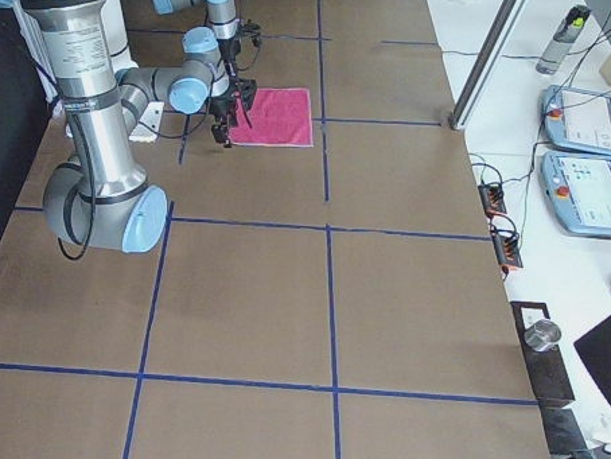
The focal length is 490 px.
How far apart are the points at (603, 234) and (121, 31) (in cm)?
138.5
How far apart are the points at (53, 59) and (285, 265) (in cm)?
68.8
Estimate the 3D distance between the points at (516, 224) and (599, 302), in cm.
26.7
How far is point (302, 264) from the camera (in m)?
1.177
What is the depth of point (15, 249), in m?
1.198
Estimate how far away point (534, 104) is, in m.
1.657
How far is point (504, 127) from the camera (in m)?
1.594
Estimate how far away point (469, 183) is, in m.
1.321
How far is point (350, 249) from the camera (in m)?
1.201
